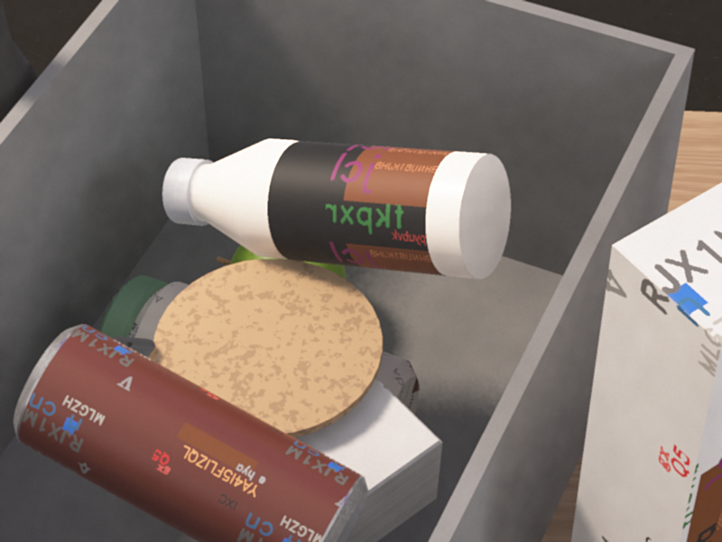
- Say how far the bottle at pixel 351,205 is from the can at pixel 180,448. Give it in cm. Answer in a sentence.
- The distance from the bottle at pixel 351,205 to the can at pixel 180,448 is 14.1 cm.
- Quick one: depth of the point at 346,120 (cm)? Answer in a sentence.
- The distance between the lens and the point at 346,120 is 97.6 cm.
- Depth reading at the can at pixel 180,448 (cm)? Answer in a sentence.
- Judging by eye, the can at pixel 180,448 is 72.1 cm from the camera.
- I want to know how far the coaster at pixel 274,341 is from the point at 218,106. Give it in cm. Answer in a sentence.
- The vector from the coaster at pixel 274,341 to the point at 218,106 has a length of 23.3 cm.
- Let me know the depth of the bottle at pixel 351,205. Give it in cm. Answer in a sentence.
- Relative to the camera, the bottle at pixel 351,205 sits at a depth of 80.3 cm.
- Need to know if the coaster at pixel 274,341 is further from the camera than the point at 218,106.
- No
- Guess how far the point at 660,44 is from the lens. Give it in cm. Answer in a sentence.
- The range from the camera to the point at 660,44 is 85.8 cm.
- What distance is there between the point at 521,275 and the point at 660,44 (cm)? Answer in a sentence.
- Taking depth into account, the point at 521,275 and the point at 660,44 are 17.5 cm apart.
